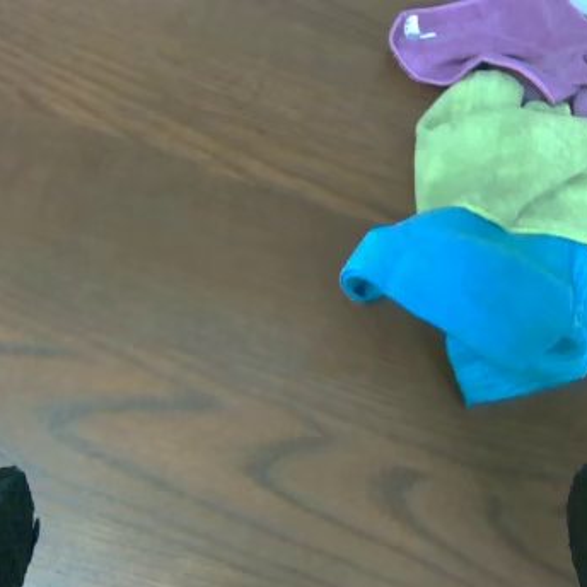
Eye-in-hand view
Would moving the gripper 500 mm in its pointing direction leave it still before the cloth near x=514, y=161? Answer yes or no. No.
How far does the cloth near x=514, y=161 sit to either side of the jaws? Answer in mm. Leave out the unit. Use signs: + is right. 179
